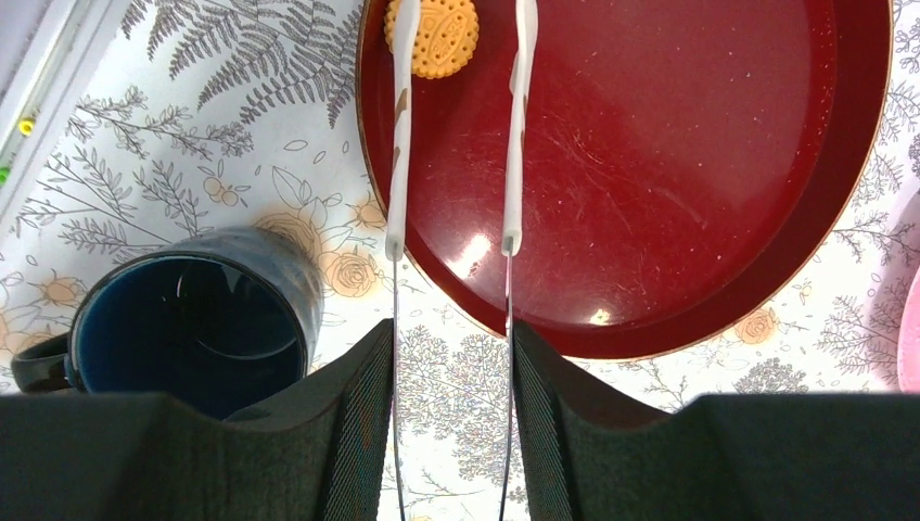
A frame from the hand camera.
Operator: Which side edge, left or right, would the red tray at (704,113) leave the frame through if it took the shortest horizontal path out?
Robot: right
Operator: To slide the red tray at (704,113) to the horizontal centre of the photo, which way should it move, left or right?
Robot: left
